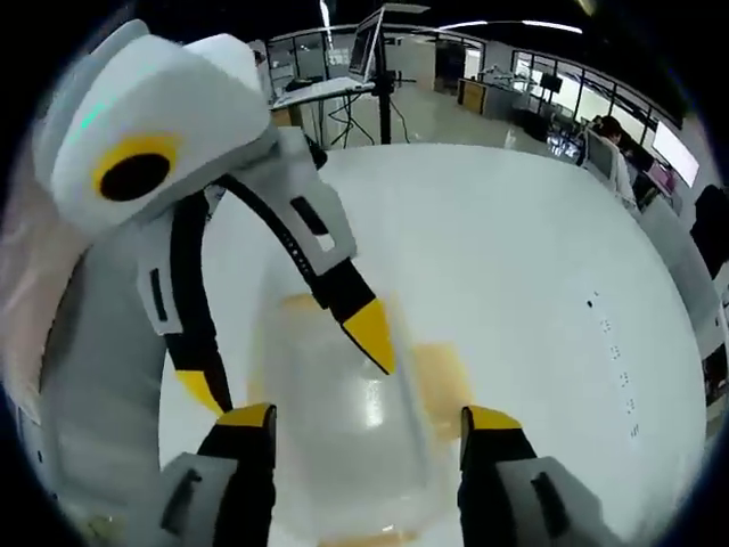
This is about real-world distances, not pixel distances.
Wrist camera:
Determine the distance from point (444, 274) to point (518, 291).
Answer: Approx. 100 millimetres
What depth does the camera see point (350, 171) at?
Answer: Approx. 428 millimetres
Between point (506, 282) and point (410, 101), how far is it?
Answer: Approx. 4976 millimetres
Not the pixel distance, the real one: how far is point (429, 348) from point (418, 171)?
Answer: Approx. 354 millimetres
